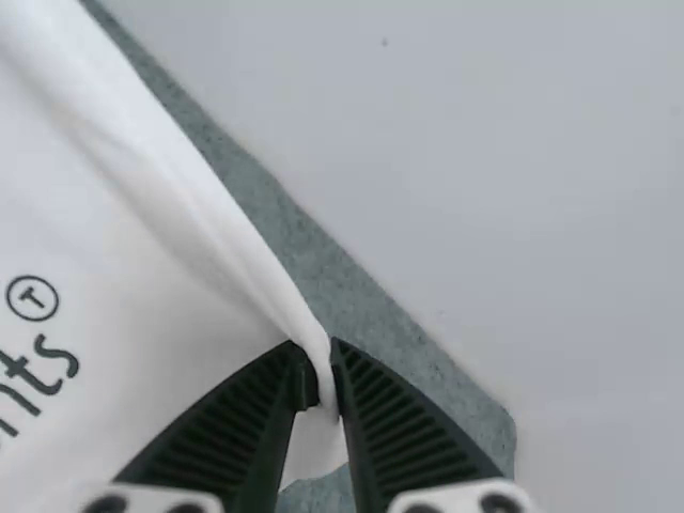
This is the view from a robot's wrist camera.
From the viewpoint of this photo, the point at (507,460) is 49.8 cm away.
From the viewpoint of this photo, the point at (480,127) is 31.7 cm away.
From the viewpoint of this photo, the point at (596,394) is 45.1 cm away.
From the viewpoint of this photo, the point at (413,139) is 33.4 cm away.
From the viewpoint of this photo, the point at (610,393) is 44.0 cm away.
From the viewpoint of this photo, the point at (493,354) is 47.8 cm away.
